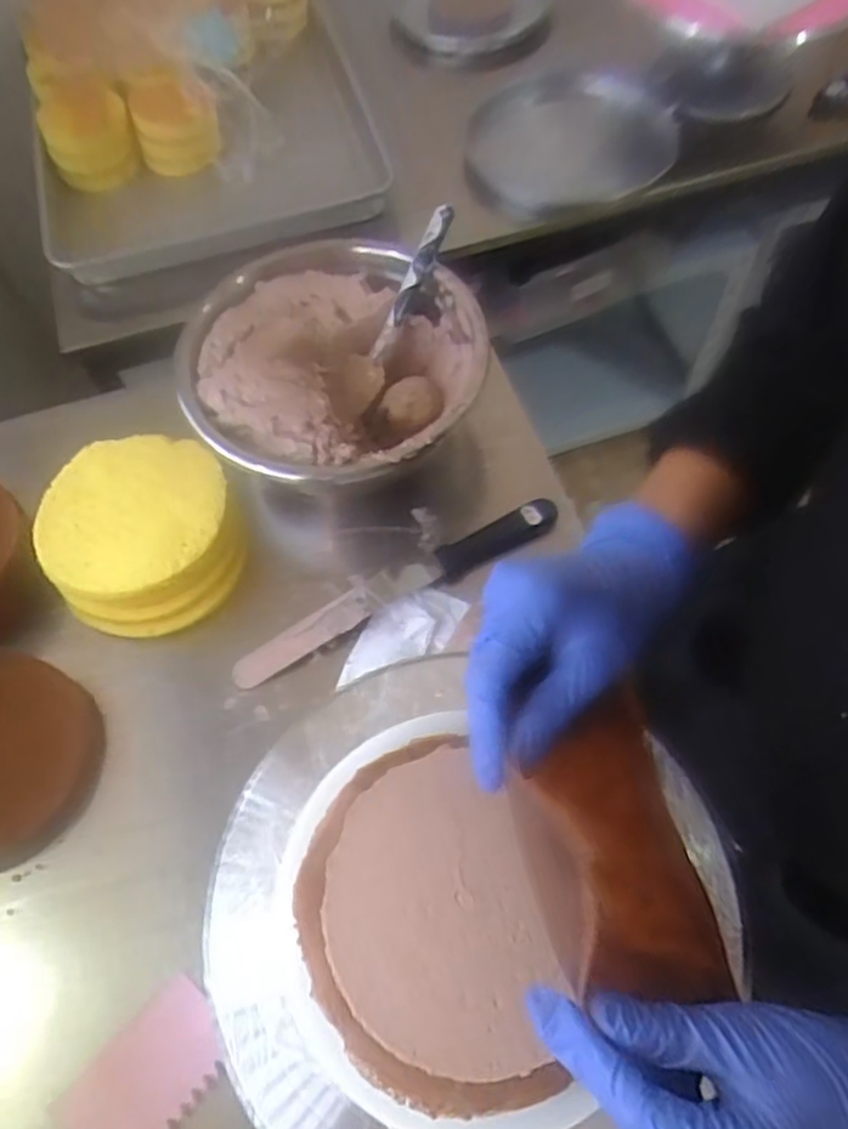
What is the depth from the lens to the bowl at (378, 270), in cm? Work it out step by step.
Edges: (173, 362), (489, 362)
Actual size parallel to the image plane: about 29.5 cm
Size in the image = 489 - 173 = 316 px
Focal length: about 750 px
Depth = focal length * actual size / size in the image = 750 * 29.5 / 316 = 70.0 cm
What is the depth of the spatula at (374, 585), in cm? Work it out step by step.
Edges: (232, 673), (555, 504)
Actual size parallel to the image plane: about 32.2 cm
Size in the image = sqrt((555 - 232)^2 + (673 - 504)^2) = 365 px
Depth = focal length * actual size / size in the image = 750 * 32.2 / 365 = 66.2 cm
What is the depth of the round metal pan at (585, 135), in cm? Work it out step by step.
Edges: (465, 167), (675, 116)
Actual size parallel to the image plane: about 28.2 cm
Size in the image = sqrt((675 - 465)^2 + (167 - 116)^2) = 216 px
Depth = focal length * actual size / size in the image = 750 * 28.2 / 216 = 97.9 cm
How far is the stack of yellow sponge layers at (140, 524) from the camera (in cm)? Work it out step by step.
Edges: (32, 536), (247, 536)
Actual size parallel to the image plane: about 19.3 cm
Size in the image = 247 - 32 = 215 px
Depth = focal length * actual size / size in the image = 750 * 19.3 / 215 = 67.3 cm
